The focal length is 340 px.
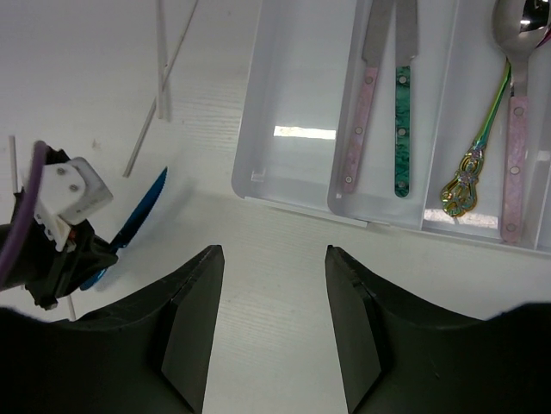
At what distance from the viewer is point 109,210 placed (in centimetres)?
44.2

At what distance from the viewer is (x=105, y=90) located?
1.444 feet

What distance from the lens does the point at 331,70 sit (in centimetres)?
33.0

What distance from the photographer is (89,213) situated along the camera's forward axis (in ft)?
0.88

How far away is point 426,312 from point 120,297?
44.4 cm

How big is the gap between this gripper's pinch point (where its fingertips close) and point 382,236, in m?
0.20

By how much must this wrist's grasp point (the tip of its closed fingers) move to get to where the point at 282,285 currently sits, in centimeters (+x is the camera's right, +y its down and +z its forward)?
(1.1, 6.3, 20.7)

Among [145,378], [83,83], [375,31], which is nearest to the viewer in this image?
[145,378]

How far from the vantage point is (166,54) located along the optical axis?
0.40 metres

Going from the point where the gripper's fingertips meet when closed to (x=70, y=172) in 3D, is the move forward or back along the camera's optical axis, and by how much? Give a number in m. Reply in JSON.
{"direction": "forward", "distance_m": 0.109}

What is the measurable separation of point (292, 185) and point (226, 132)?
9.7 cm

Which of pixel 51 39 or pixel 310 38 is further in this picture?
pixel 51 39

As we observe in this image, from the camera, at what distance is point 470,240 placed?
283 millimetres

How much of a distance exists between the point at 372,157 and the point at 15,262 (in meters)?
0.32

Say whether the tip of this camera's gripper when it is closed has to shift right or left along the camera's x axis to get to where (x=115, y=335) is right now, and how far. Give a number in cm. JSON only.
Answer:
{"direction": "left", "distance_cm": 2.5}

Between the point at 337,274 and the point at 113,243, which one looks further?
the point at 113,243

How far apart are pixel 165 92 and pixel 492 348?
16.73 inches

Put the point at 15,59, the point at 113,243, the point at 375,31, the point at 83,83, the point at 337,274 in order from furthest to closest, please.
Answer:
the point at 15,59 → the point at 83,83 → the point at 113,243 → the point at 375,31 → the point at 337,274

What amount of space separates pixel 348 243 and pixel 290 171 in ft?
0.30

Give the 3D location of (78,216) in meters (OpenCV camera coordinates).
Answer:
(-0.152, 0.009, 0.264)

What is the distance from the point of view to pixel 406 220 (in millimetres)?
307

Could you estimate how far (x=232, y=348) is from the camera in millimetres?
380

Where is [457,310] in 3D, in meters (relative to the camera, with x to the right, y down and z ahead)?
(0.163, 0.092, 0.296)

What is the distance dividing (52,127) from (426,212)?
498 mm

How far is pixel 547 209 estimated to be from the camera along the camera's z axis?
0.883ft

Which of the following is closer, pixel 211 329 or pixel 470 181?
pixel 211 329

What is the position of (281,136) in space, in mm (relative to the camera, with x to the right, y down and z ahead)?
(9, -71, 351)
